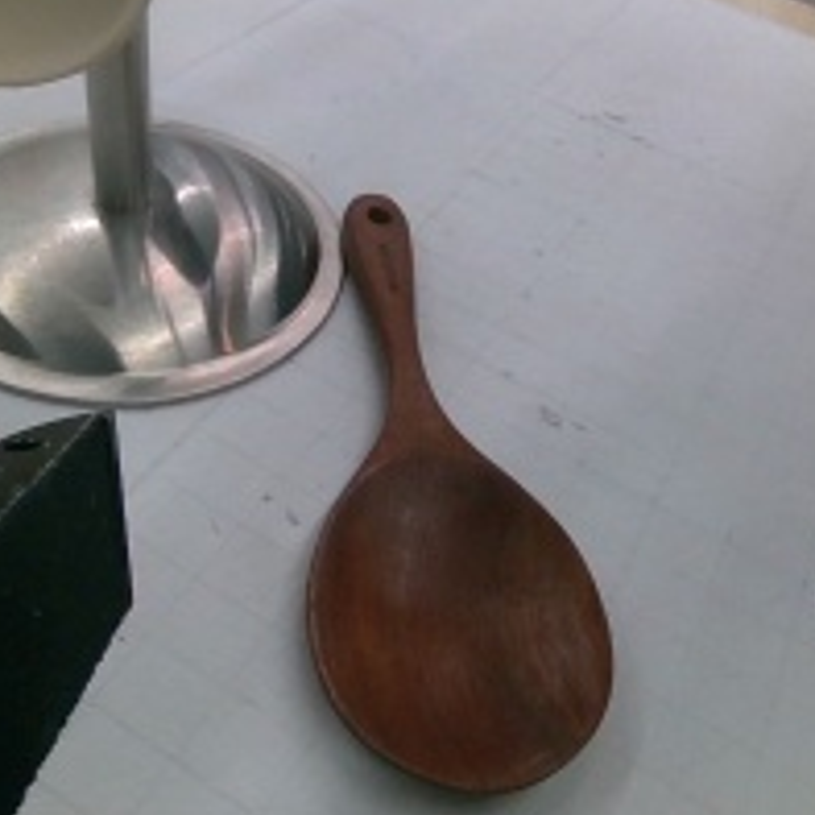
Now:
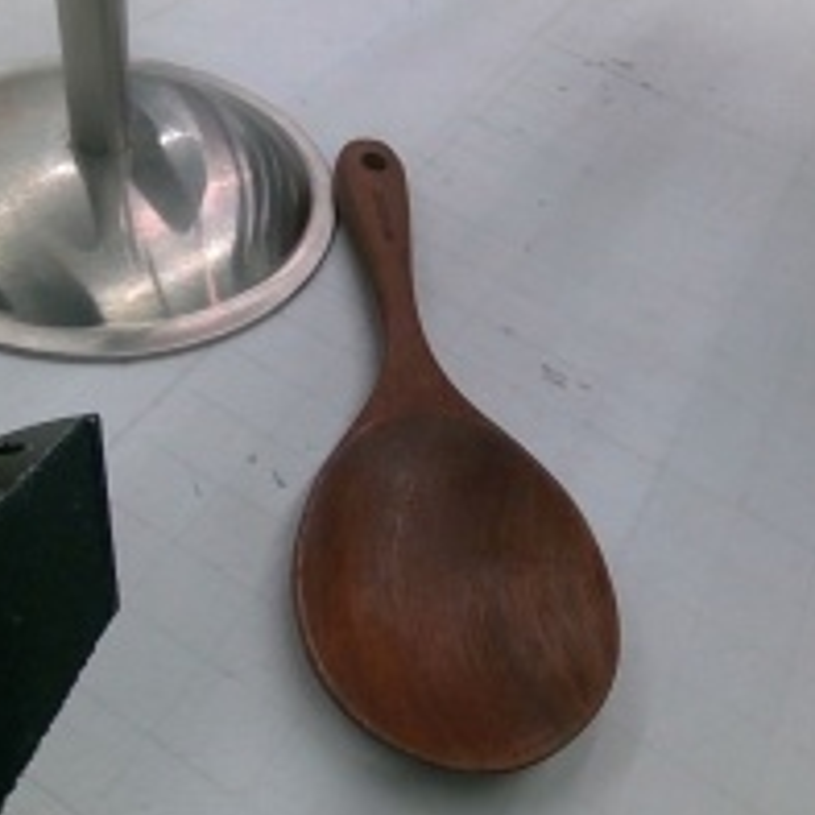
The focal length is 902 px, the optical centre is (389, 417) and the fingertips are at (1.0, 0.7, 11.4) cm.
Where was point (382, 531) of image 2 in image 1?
[390, 565]
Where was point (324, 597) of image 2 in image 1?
[335, 628]
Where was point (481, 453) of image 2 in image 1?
[483, 491]
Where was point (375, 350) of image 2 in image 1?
[382, 395]
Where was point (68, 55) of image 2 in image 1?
[94, 119]
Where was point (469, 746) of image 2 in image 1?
[472, 768]
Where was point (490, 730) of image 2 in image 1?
[491, 752]
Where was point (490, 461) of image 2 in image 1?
[491, 498]
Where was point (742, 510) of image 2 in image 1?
[730, 544]
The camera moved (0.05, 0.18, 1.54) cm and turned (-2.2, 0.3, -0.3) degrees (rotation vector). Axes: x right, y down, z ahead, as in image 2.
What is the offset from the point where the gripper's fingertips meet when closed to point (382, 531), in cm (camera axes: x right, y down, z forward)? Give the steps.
In image 1: (390, 565)
Lens distortion: small
With the camera's turn undone = (390, 565) rotated by (2.2, -0.3, 0.3) degrees = (385, 530)
Disparity in x = 385 - 382 = 3 px, too small to triangulate
Depth by eye: about 21.5 cm
Right of the camera = (x - centre x) * depth / focal length = (382 - 389) * 21.5 / 902 = -0.2 cm
Down from the camera = (y - centre y) * depth / focal length = (531 - 417) * 21.5 / 902 = 2.7 cm
From the fingertips = (right, down, depth) - fingertips = (-0.2, 2.7, 21.5) - (1.0, 0.7, 11.4) = (-1.2, 2.0, 10.1) cm
Between the fingers? no
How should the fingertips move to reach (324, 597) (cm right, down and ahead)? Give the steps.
In image 1: (335, 628)
Lens distortion: small
With the camera's turn undone = (335, 628) rotated by (2.2, -0.3, 0.3) degrees = (330, 592)
Disparity in x = 330 - 324 = 6 px, too small to triangulate
Depth by eye: about 19.9 cm
Right of the camera = (x - centre x) * depth / focal length = (324 - 389) * 19.9 / 902 = -1.4 cm
Down from the camera = (y - centre y) * depth / focal length = (597 - 417) * 19.9 / 902 = 4.0 cm
From the fingertips = (right, down, depth) - fingertips = (-1.4, 4.0, 19.9) - (1.0, 0.7, 11.4) = (-2.4, 3.3, 8.5) cm
Between the fingers? no
